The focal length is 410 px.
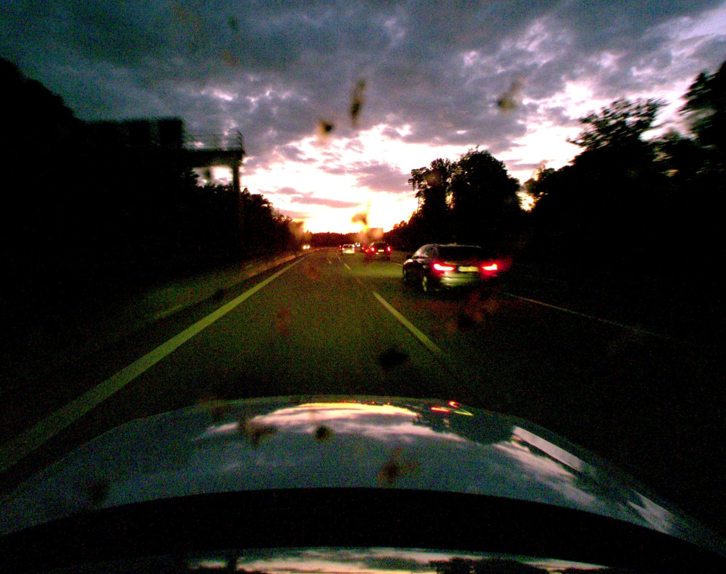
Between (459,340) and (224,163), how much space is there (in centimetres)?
1968

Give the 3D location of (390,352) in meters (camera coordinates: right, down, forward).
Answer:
(0.34, 0.84, 5.67)

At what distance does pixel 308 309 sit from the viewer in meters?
8.85

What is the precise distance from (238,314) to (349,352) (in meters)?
3.48

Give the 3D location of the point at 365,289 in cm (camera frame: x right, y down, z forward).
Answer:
(3, 5, 1277)

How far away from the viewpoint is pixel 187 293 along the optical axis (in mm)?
9964

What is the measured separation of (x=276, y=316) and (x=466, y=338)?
12.0 feet

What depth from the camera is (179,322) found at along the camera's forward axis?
7.24 metres

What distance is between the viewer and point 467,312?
8.88m

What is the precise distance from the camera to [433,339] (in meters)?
6.29

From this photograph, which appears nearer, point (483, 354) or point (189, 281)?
point (483, 354)

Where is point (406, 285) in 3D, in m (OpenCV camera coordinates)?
(1.38, -0.06, 13.81)

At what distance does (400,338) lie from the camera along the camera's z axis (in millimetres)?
6338

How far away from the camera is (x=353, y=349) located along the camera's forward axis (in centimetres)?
573

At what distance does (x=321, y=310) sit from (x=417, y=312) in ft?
6.59

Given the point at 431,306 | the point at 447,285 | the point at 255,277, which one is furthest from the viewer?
the point at 255,277

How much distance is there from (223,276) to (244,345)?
8.75 metres

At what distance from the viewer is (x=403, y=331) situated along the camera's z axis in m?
6.81

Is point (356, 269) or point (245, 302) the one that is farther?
point (356, 269)

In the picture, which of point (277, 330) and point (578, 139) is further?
point (578, 139)

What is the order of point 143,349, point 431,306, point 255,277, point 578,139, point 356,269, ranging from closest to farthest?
point 143,349
point 431,306
point 255,277
point 356,269
point 578,139

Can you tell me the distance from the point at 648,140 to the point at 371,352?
86.0 m

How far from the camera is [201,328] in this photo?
6.79m
